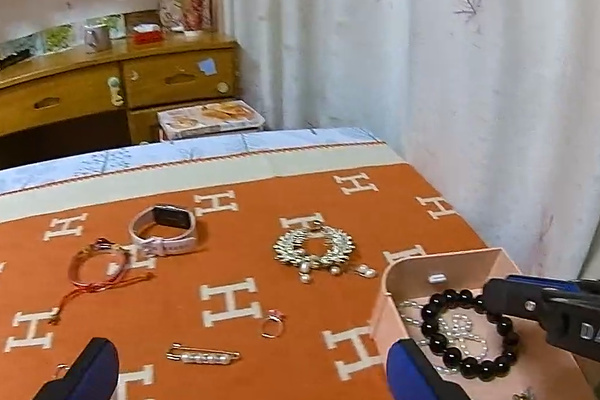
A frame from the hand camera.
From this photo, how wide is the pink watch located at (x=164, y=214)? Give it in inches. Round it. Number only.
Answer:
3
